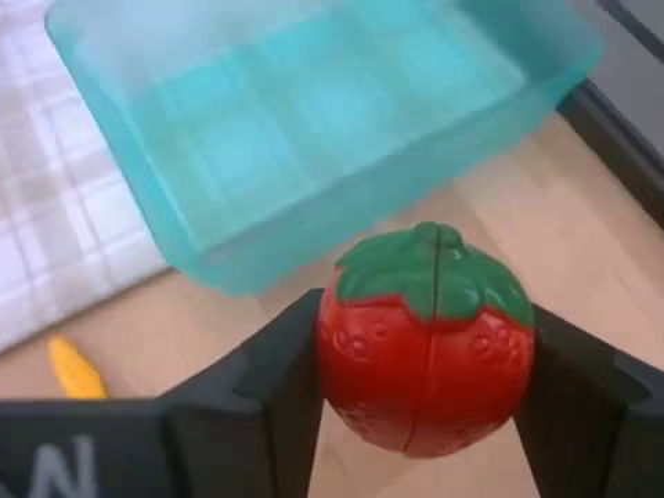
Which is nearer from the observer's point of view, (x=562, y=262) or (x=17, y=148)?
(x=562, y=262)

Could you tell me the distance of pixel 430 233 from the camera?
0.086 m

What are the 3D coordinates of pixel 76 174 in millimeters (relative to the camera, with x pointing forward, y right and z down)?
(286, -157, -46)

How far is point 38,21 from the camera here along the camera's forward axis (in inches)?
13.22

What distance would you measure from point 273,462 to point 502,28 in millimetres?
321

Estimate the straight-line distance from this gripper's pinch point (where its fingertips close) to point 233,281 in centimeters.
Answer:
14.1

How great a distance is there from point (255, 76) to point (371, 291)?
10.88 inches

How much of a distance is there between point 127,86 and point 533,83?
0.906 ft

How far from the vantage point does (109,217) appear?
0.274 metres

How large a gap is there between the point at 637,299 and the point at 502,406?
23.4cm

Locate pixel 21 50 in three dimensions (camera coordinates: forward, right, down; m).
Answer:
(0.325, -0.216, -0.138)

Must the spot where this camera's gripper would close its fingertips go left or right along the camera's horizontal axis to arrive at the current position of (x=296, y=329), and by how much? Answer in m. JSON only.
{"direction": "left", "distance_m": 0.025}

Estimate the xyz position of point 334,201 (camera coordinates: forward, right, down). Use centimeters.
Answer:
(20.3, 0.1, -2.2)

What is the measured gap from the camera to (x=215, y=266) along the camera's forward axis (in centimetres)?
20.1

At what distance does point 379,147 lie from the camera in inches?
11.53

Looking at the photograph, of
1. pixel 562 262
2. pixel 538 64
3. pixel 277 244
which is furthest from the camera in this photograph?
pixel 538 64

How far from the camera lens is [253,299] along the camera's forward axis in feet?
0.849

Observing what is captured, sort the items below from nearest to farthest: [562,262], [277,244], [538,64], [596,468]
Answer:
1. [596,468]
2. [277,244]
3. [562,262]
4. [538,64]

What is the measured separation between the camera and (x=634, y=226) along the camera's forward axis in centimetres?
27.2

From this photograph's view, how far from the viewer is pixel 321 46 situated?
0.327 metres

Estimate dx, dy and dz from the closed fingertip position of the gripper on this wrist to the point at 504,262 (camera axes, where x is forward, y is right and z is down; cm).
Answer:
(15.6, 8.6, -1.0)

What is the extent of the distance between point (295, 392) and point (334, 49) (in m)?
0.302

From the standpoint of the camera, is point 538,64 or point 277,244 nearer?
point 277,244

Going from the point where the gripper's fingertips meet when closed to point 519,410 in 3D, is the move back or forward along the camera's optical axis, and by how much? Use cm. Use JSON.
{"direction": "back", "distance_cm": 2.2}

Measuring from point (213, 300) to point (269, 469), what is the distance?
20.3 cm

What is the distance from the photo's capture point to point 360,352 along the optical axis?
0.077 metres

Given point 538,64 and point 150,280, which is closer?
point 150,280
